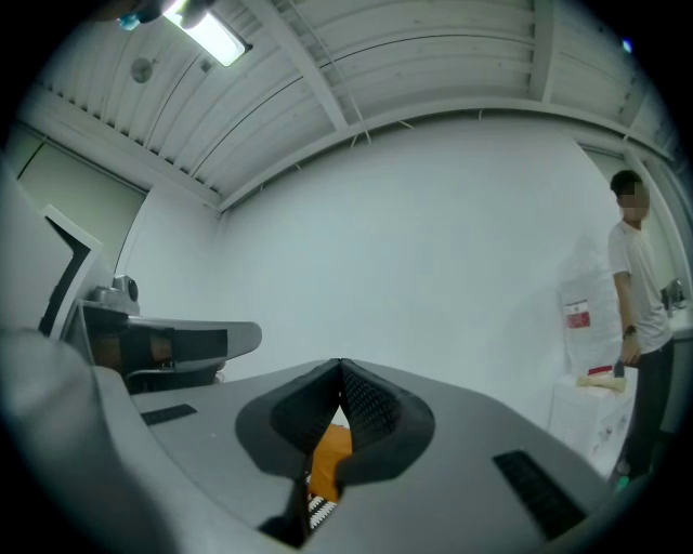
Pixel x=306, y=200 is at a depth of 122.3 cm.
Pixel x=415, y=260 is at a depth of 78.1 cm.
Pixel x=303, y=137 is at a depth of 119.0 cm.
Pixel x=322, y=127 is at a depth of 110.9 cm.
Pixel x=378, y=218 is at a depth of 93.0 cm.
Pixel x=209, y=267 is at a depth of 159.4 cm.
